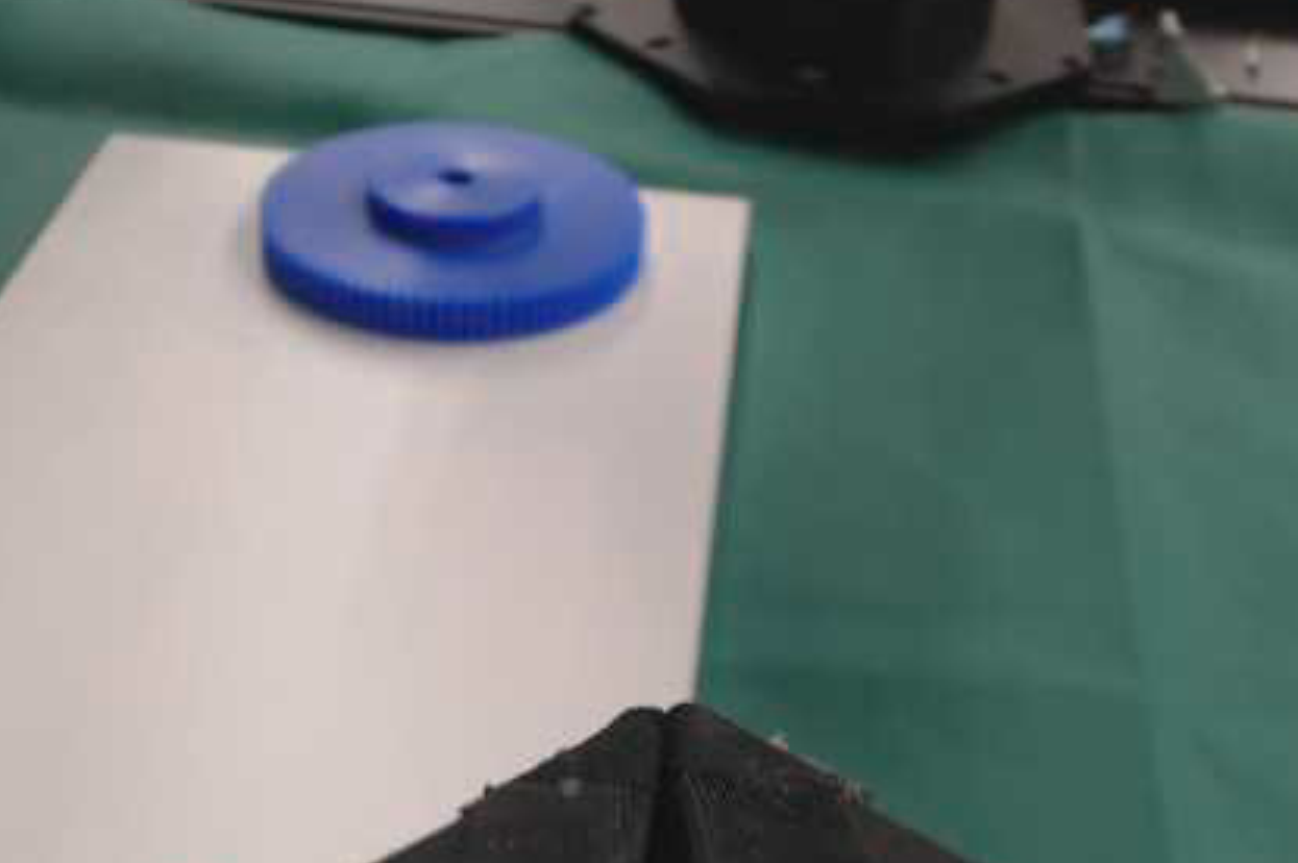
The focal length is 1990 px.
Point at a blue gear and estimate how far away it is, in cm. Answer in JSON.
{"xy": [420, 232], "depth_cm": 61.5}
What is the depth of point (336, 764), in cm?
45.1
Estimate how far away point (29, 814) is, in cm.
43.2
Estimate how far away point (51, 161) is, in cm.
68.7
